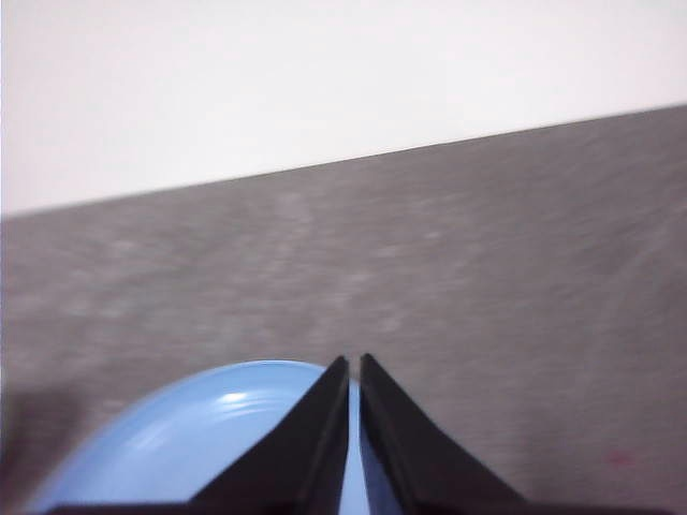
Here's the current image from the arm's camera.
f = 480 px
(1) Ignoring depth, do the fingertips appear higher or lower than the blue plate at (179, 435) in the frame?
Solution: higher
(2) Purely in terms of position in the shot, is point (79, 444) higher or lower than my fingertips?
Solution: lower
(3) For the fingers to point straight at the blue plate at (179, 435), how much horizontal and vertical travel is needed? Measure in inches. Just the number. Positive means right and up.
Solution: [-4.4, -5.9]
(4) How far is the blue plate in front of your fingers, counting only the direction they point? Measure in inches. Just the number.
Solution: 5.8
